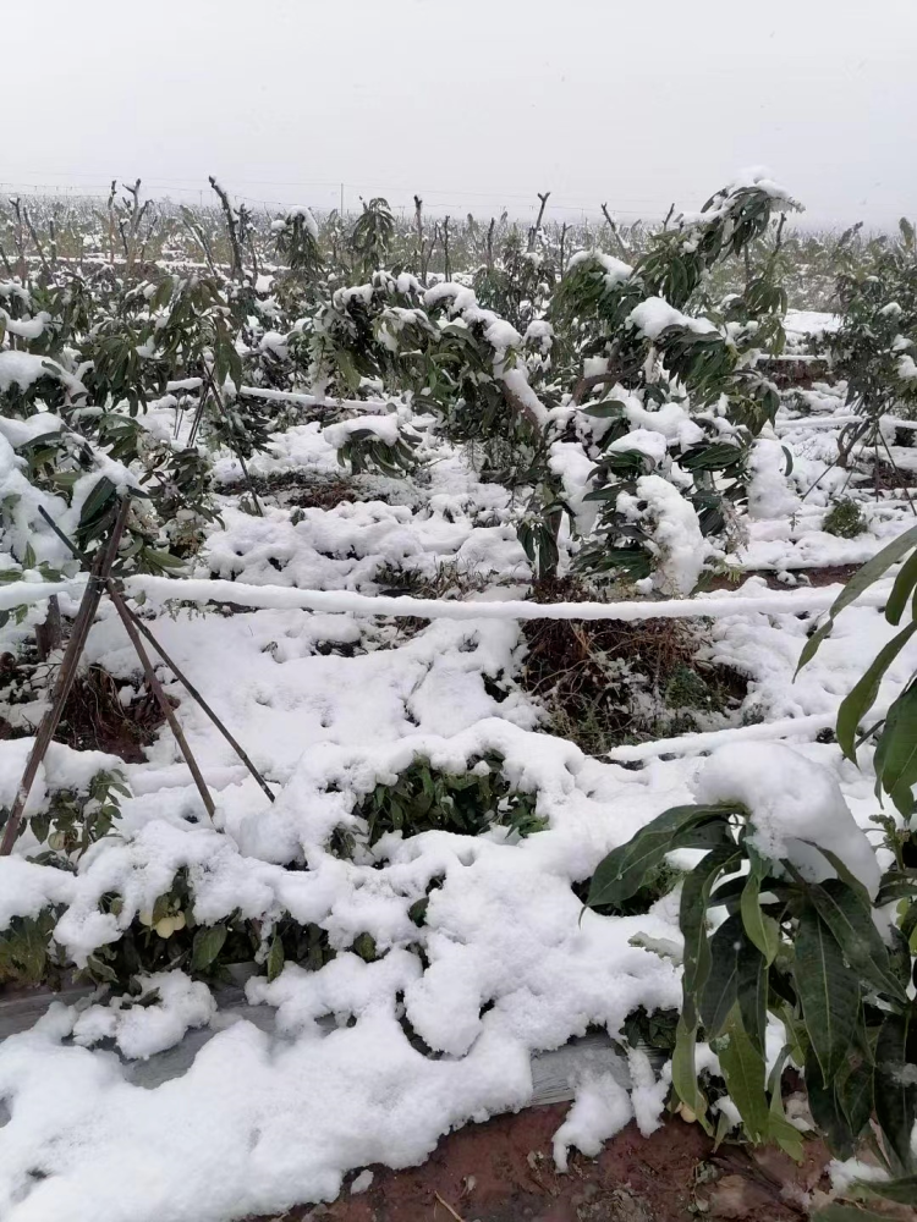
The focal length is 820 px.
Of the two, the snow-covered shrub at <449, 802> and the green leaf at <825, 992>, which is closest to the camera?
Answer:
the green leaf
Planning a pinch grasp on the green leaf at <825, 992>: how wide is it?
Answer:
0.07m
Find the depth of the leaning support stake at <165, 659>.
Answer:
1.87m
